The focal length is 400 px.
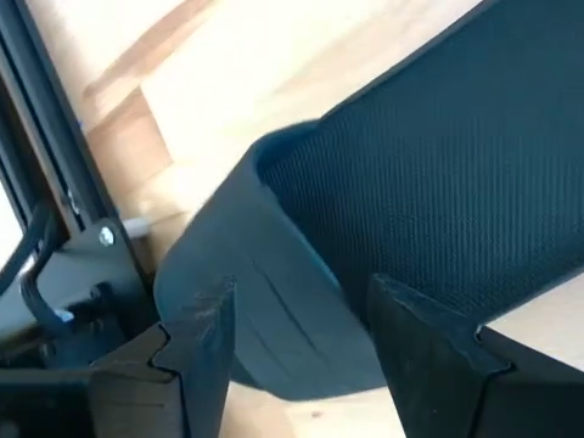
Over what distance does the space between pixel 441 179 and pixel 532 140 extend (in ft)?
0.08

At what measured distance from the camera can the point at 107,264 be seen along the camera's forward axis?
0.20m

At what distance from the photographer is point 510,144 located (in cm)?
11.4

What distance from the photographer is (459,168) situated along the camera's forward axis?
0.381ft

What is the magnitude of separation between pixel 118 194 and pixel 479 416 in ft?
0.72

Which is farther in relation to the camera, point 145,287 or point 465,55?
point 145,287

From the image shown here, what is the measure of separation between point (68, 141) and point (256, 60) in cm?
11.9

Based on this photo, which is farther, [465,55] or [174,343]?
[465,55]

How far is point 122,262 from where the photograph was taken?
200 mm

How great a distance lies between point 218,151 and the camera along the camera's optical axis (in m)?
0.19

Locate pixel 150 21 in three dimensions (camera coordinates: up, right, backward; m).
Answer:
(0.101, -0.072, -0.195)

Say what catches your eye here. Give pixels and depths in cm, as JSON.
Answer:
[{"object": "black foam slide sandal", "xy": [448, 208], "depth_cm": 11.7}]

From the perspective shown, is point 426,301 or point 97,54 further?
point 97,54

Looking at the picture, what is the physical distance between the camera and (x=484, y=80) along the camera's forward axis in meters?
0.12

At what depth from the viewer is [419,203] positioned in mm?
118

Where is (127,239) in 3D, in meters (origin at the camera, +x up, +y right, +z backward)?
(-0.011, -0.086, -0.199)

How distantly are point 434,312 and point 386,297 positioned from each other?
0.01 meters

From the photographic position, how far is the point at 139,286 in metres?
0.20
